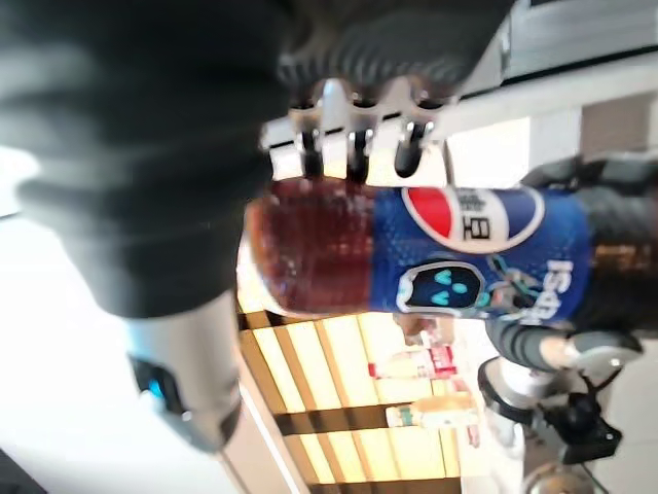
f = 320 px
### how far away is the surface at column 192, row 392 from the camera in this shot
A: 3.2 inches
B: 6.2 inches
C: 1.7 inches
A

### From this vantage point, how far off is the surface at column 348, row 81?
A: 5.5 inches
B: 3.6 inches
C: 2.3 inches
B

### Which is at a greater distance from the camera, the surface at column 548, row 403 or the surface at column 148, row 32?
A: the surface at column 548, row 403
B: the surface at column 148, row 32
A

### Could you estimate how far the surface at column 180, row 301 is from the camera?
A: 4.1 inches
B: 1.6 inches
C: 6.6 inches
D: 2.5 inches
D

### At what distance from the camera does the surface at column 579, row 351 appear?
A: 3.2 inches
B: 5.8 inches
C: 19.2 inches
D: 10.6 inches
B

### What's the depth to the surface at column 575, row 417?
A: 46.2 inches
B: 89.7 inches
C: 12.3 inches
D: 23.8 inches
C

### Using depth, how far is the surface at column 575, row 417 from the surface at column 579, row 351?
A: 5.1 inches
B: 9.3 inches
B

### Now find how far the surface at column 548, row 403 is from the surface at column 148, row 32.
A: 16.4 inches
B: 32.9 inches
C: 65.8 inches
A

